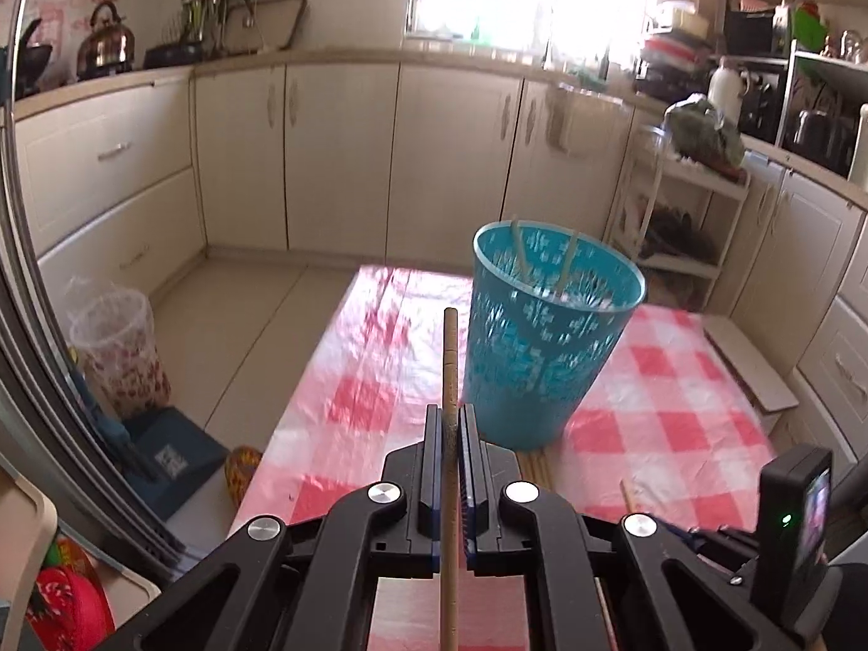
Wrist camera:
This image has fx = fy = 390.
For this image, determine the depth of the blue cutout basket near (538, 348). 24.4cm
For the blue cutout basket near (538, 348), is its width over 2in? Yes
